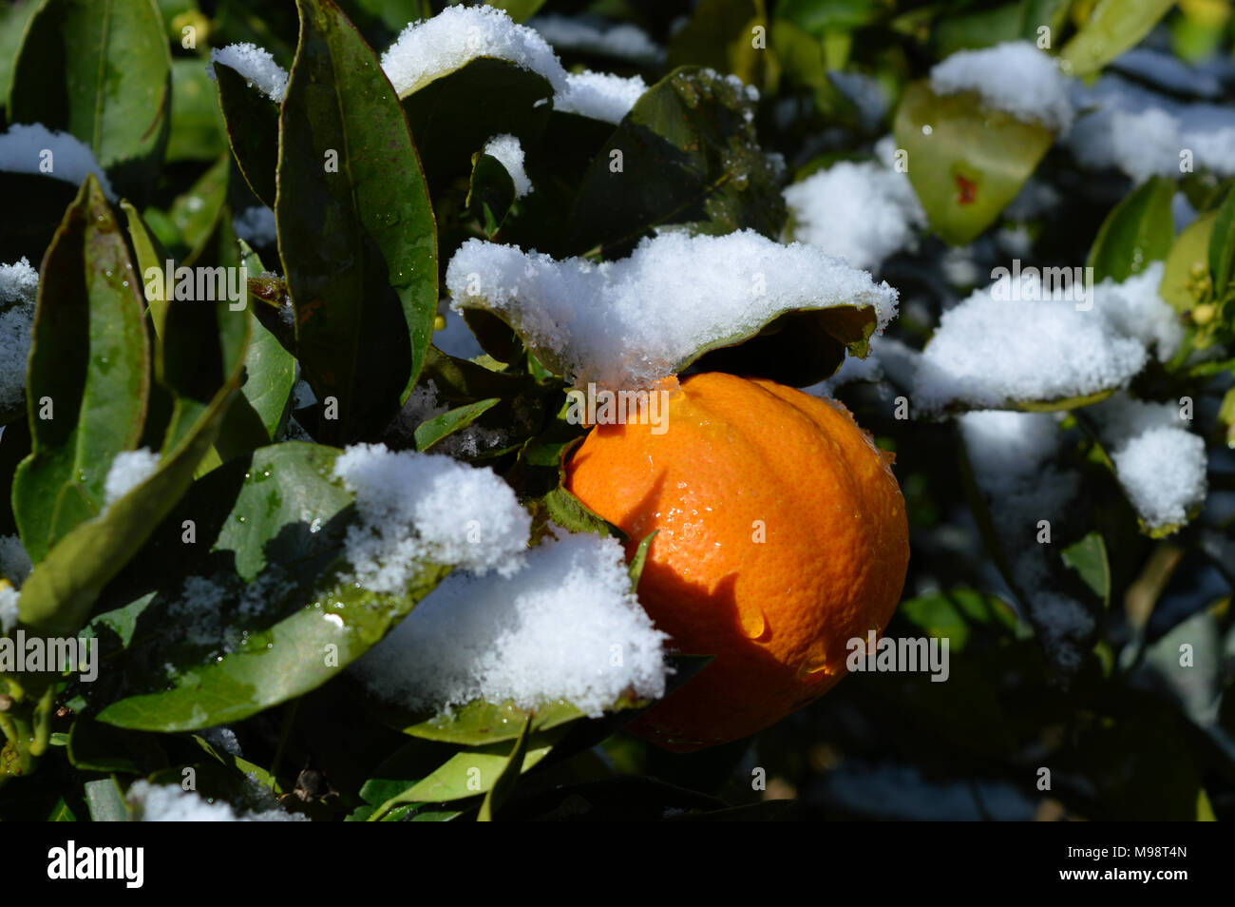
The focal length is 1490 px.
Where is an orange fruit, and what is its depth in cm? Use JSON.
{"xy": [751, 547], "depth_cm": 29.7}
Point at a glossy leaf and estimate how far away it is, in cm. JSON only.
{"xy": [81, 372], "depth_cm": 27.7}
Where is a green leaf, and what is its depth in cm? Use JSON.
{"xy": [185, 444], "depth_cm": 24.8}
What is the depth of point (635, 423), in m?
0.314
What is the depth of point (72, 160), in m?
0.389
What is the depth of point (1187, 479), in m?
0.433
